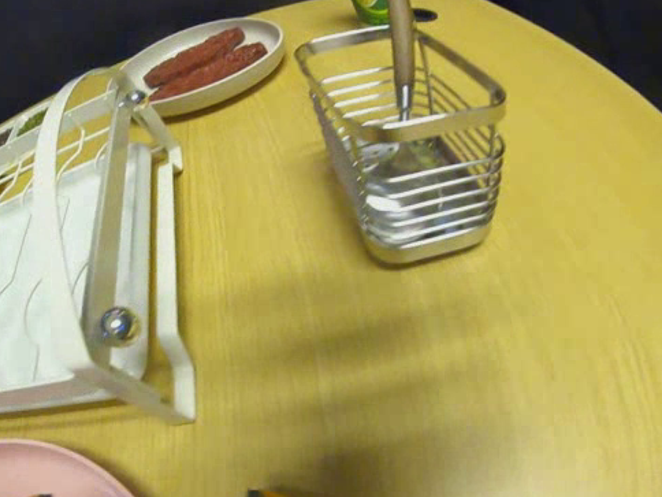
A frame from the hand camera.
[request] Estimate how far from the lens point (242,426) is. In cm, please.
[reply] 19.3 cm
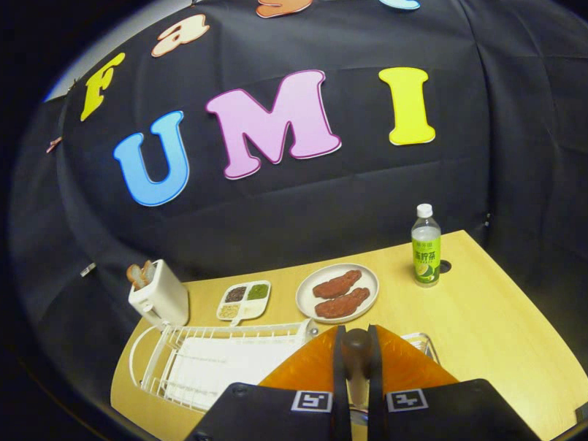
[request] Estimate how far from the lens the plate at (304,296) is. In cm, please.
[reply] 55.2 cm
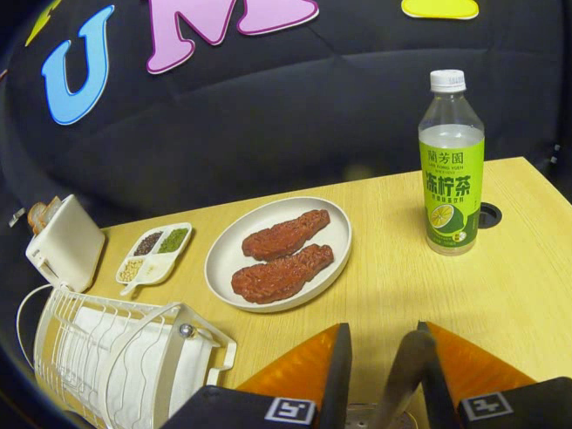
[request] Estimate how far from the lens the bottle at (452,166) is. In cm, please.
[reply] 20.2 cm
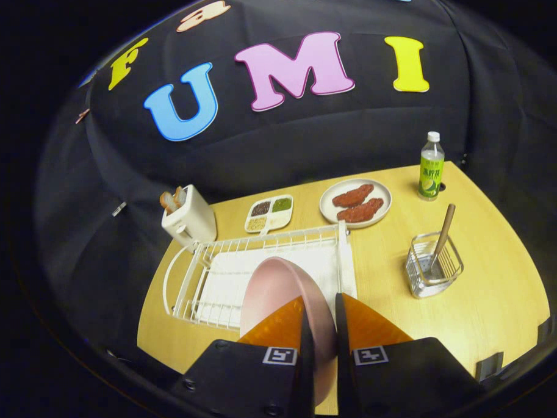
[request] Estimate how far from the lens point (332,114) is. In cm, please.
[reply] 58.4 cm
